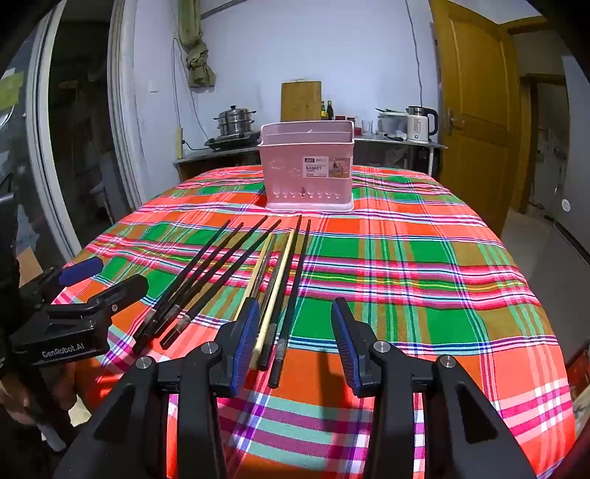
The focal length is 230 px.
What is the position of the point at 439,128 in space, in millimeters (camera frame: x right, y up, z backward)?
(1022, 832, -1183)

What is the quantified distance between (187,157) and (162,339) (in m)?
1.592

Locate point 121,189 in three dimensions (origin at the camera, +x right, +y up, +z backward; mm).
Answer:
(-1470, 495, -1492)

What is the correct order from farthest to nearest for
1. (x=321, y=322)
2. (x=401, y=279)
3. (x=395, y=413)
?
(x=401, y=279), (x=321, y=322), (x=395, y=413)

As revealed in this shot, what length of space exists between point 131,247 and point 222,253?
17.9 centimetres

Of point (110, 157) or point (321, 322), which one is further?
point (110, 157)

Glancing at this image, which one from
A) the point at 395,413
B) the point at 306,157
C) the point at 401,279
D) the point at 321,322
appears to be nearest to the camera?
the point at 395,413

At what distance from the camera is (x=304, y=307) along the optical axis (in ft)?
0.625

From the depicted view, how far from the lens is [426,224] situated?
28.7 centimetres

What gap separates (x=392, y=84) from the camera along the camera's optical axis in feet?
4.236

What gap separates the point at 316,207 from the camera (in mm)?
358

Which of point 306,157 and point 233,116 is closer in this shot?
point 306,157

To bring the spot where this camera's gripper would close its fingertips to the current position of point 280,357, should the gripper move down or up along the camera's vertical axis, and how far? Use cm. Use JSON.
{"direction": "down", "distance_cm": 4.1}

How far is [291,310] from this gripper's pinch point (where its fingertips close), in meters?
0.061

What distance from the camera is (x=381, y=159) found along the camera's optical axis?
1.546 m

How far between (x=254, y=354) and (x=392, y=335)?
10.4 cm

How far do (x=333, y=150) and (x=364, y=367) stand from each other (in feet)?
0.976

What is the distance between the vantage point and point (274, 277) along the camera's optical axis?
0.224m

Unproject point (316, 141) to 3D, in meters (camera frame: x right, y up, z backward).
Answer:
(0.037, 0.171, -0.340)

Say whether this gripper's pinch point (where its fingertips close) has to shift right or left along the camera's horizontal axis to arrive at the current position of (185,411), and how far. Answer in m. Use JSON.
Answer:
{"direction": "left", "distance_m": 0.032}

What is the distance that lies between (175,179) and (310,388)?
5.514 feet

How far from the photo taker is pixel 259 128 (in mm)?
1663

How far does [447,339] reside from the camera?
13.7 centimetres

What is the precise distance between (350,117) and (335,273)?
1.690 metres

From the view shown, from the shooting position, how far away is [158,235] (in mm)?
334

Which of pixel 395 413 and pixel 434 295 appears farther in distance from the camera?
pixel 434 295

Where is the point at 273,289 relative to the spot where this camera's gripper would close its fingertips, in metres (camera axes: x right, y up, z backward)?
(-0.020, -0.003, -0.078)
